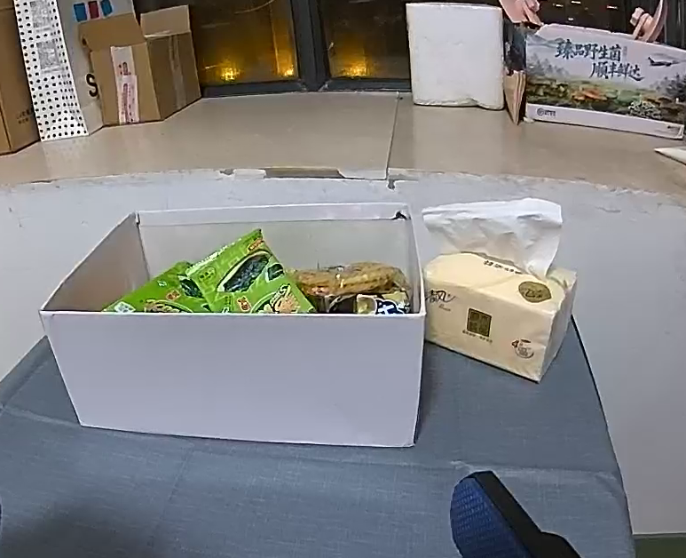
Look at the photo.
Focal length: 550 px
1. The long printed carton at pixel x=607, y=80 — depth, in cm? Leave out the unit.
77.4
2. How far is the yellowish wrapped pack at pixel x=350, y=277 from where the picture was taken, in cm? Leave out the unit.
43.7
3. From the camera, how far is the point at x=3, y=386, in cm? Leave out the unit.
46.4
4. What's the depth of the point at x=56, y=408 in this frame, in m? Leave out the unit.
0.439
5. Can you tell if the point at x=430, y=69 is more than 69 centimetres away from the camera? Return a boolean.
true
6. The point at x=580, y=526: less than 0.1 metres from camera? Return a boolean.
false
